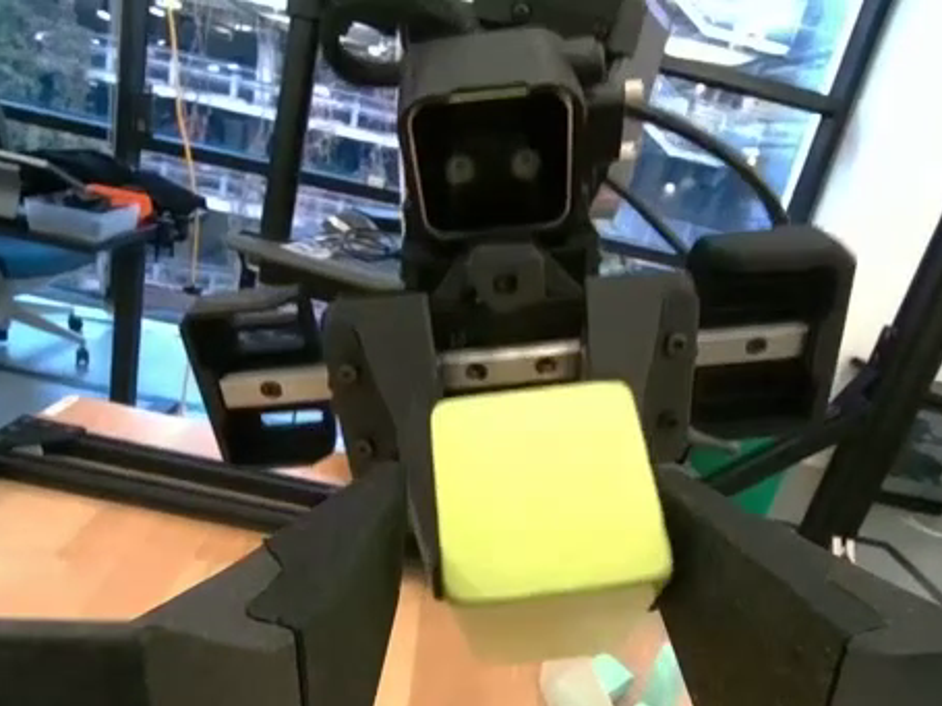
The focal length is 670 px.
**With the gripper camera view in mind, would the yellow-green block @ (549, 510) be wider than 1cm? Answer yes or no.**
yes

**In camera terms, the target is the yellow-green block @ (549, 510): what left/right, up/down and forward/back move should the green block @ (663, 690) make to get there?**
left 12.6cm, then up 19.8cm, then back 36.9cm

